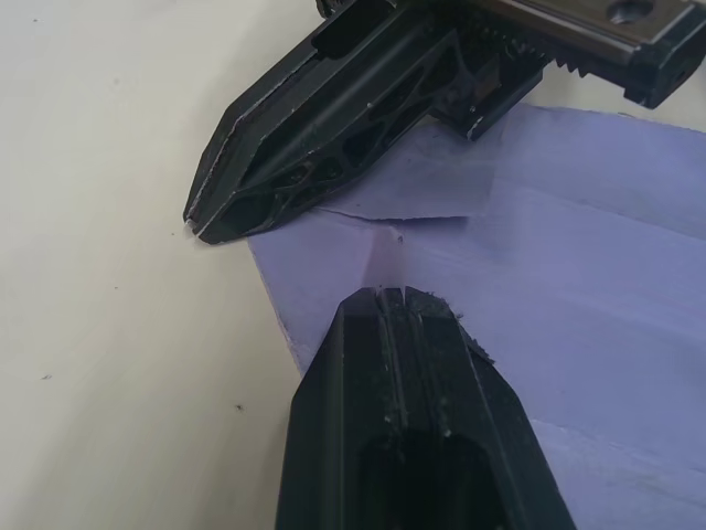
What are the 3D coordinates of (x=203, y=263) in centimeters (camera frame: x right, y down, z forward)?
(-3.6, 0.0, 10.5)

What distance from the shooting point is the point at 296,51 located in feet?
0.32

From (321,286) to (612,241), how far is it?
7.1cm

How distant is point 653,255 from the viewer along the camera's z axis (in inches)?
4.02

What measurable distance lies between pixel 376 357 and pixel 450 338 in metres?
0.01

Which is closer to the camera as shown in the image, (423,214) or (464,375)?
(464,375)

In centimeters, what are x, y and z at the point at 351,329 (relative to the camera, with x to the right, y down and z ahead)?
(0.0, 1.1, 7.1)

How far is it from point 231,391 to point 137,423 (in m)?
0.02

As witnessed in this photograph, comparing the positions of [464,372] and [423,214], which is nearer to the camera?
[464,372]

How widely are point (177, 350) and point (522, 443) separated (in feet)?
0.23

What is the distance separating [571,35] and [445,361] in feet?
0.20

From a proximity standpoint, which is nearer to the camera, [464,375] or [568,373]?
[464,375]

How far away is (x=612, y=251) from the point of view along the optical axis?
0.10 meters

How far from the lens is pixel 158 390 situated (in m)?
0.09

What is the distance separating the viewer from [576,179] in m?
0.11

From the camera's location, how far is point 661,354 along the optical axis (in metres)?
0.09

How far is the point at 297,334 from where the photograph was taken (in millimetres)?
93

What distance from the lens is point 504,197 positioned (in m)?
0.11

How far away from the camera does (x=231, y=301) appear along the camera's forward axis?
10.2 cm

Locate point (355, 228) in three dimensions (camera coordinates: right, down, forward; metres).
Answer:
(0.001, -0.009, 0.107)

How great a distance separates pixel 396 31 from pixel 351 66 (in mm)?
12
